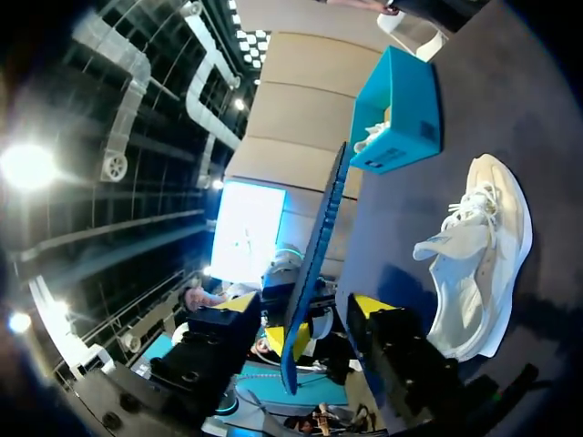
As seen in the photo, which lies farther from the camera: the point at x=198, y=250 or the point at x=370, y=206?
the point at x=198, y=250

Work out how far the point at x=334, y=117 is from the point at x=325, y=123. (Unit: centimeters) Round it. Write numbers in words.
fourteen centimetres

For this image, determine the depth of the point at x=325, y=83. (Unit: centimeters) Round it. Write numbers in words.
two hundred centimetres

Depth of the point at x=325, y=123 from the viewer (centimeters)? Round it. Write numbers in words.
two hundred fourteen centimetres

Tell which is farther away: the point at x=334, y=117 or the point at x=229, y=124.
the point at x=229, y=124

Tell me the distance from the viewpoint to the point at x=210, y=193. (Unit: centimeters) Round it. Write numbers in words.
six hundred thirty-nine centimetres

